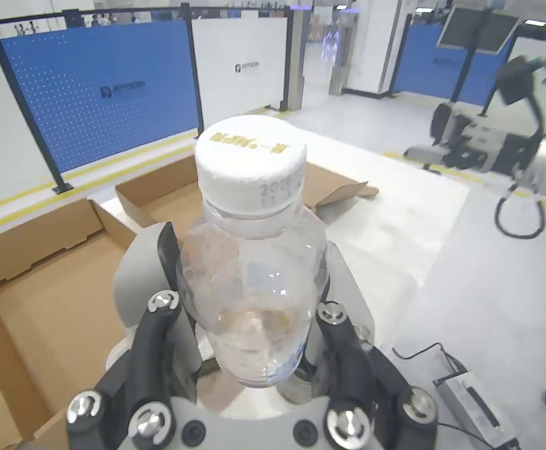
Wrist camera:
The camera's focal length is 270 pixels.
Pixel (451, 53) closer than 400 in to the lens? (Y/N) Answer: Y
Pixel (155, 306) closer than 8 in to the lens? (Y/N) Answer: Y
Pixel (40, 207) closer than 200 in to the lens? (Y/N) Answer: Y
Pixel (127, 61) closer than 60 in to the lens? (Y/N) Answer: N
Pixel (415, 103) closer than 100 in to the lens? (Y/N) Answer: N
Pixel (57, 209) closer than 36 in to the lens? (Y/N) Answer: Y
